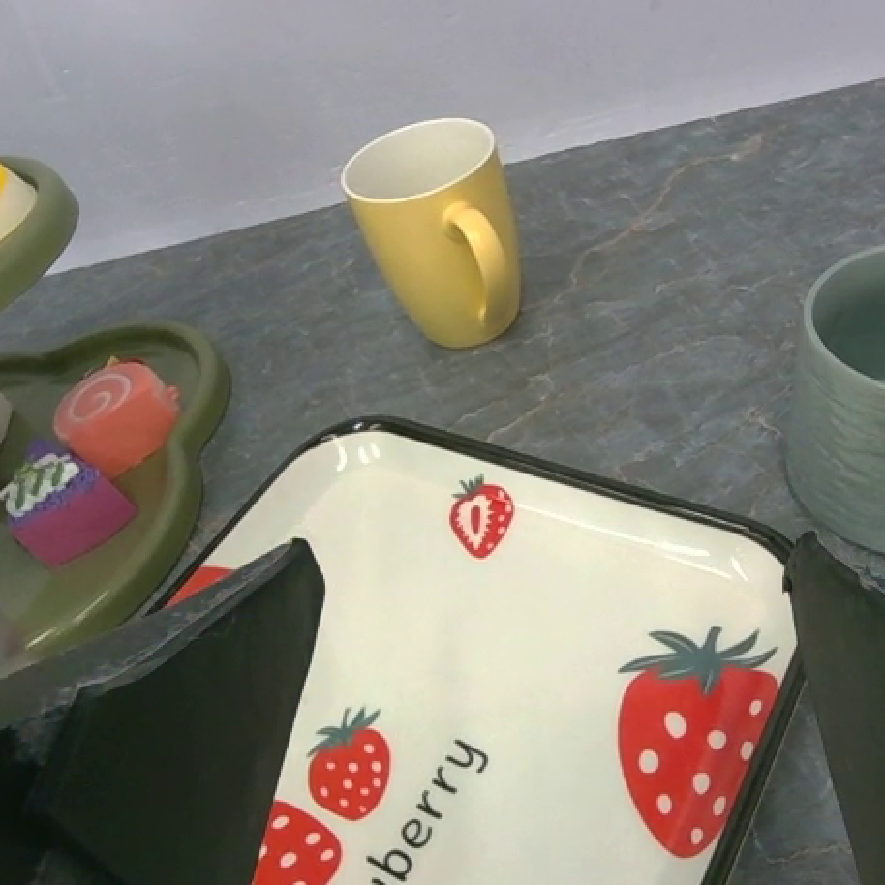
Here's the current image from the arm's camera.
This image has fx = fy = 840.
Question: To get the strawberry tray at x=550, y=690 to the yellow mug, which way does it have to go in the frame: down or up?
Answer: up

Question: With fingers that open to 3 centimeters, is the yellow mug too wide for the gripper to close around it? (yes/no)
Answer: yes

